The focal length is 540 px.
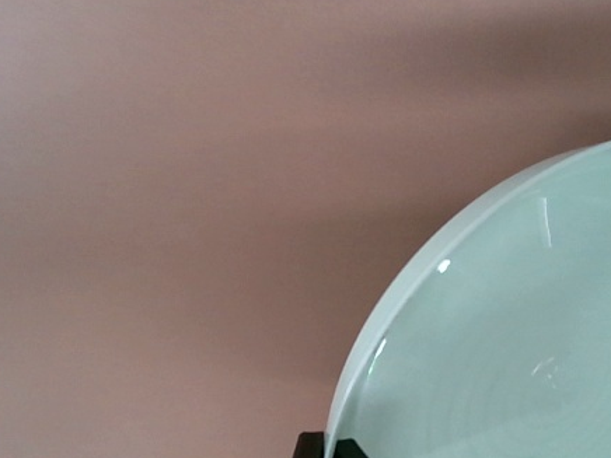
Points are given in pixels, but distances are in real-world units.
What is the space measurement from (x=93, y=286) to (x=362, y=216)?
257mm

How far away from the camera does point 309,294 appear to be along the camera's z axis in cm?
38.3

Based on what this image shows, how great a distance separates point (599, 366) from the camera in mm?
161

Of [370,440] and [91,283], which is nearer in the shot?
[370,440]

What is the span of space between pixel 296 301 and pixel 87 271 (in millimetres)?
188

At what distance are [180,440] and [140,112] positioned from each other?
323mm

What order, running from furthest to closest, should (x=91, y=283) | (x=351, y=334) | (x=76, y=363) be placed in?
1. (x=76, y=363)
2. (x=91, y=283)
3. (x=351, y=334)

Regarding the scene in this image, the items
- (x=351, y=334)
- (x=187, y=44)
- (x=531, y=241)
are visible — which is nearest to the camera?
(x=531, y=241)

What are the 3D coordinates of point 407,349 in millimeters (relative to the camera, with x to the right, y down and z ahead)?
(28, 33, 145)

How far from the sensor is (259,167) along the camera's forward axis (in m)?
0.352

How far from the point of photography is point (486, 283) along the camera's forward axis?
0.144 meters

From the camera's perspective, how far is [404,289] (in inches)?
5.06

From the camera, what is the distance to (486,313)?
5.82 inches

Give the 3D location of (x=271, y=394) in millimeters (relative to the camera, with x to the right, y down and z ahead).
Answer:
(-28, 137, 448)

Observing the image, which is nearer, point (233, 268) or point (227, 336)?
point (233, 268)

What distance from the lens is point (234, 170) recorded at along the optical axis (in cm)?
36.1

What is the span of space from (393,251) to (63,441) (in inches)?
18.87

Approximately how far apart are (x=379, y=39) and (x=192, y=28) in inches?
4.42

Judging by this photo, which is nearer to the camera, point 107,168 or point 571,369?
point 571,369

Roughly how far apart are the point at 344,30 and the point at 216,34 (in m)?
0.078

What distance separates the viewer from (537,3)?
0.248 meters

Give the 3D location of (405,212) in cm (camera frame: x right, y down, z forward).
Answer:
(6.1, -1.0, 32.4)

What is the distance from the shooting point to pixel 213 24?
0.322 metres
